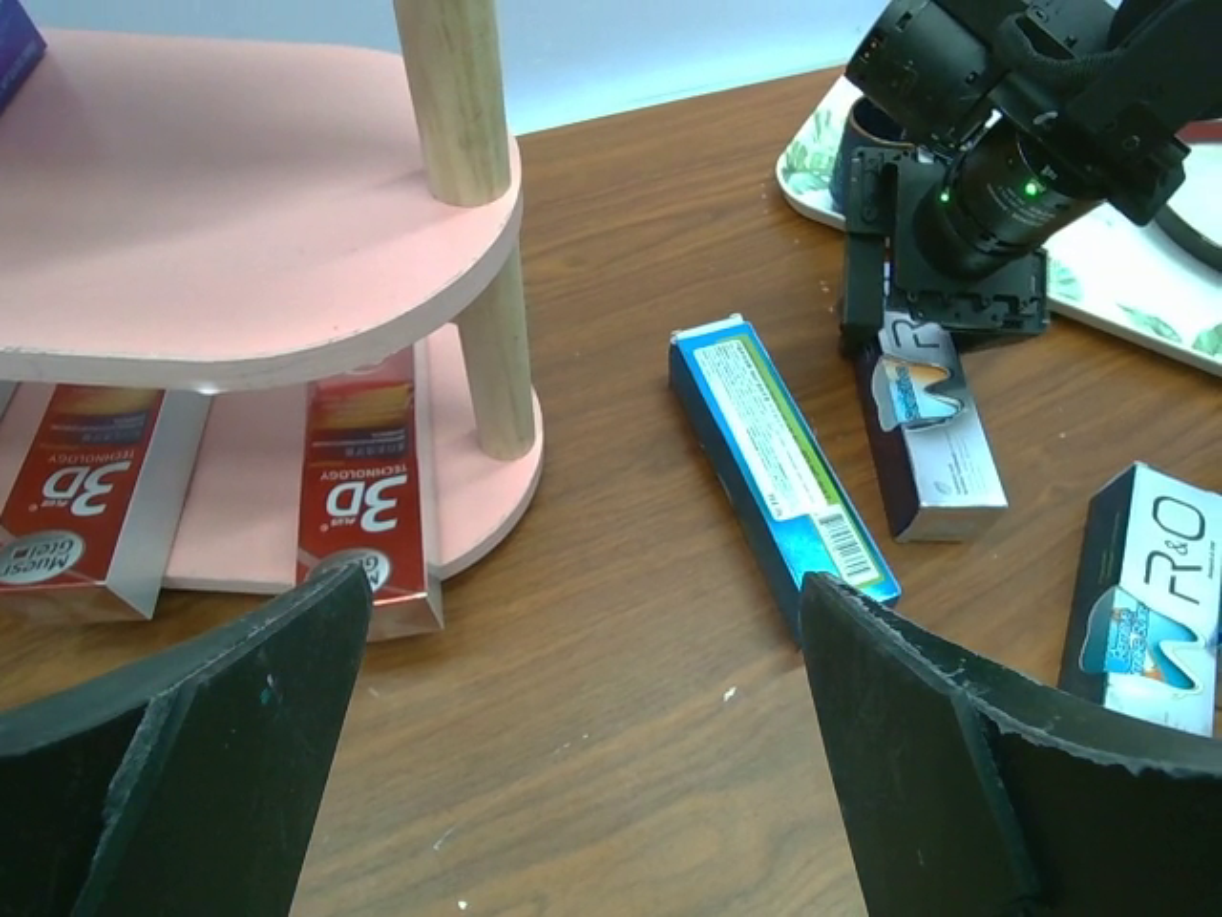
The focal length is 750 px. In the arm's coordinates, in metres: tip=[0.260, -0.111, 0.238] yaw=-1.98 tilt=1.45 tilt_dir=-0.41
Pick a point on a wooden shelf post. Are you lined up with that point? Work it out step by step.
Wooden shelf post: at (447, 37)
Spot straight below the gripper: (590, 805)
Error right in the image ~ -0.043 m
Error up in the image ~ 0.159 m
Image right, in the arm's axes = (cos(yaw), sin(yaw)) = (cos(-1.98), sin(-1.98)) = (-0.398, -0.917)
Image up, in the arm's axes = (-sin(yaw), cos(yaw)) = (0.917, -0.398)
Move = error right * image right + error up * image up = -0.043 * (-0.398, -0.917) + 0.159 * (0.917, -0.398) = (0.163, -0.024) m
New position = tip + move = (0.260, -0.111) + (0.163, -0.024) = (0.423, -0.135) m
Distance to move = sqrt(0.163**2 + (-0.024)**2) = 0.165 m
Lined up (within 0.02 m)? 0.165 >= 0.02, so no
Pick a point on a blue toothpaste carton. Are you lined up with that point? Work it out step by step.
Blue toothpaste carton: at (799, 520)
Spot straight below the gripper: (590, 805)
Error right in the image ~ 0.102 m
Error up in the image ~ 0.126 m
Image right, in the arm's axes = (cos(yaw), sin(yaw)) = (cos(-1.98), sin(-1.98)) = (-0.398, -0.917)
Image up, in the arm's axes = (-sin(yaw), cos(yaw)) = (0.917, -0.398)
Move = error right * image right + error up * image up = 0.102 * (-0.398, -0.917) + 0.126 * (0.917, -0.398) = (0.075, -0.144) m
New position = tip + move = (0.260, -0.111) + (0.075, -0.144) = (0.335, -0.255) m
Distance to move = sqrt(0.075**2 + (-0.144)**2) = 0.162 m
Lined up (within 0.02 m)? 0.162 >= 0.02, so no
